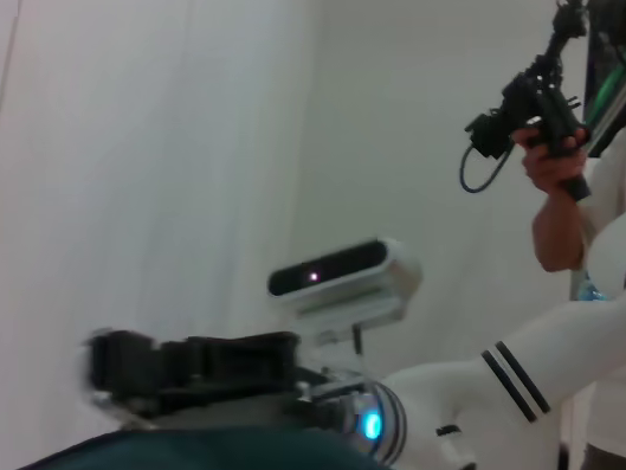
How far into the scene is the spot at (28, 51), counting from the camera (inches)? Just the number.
28.3

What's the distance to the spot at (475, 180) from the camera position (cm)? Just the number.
180.7

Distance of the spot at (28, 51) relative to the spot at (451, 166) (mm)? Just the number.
1276

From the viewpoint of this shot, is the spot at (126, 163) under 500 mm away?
No

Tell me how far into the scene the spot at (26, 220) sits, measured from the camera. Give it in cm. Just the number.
74.5

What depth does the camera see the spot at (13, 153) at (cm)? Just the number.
71.3

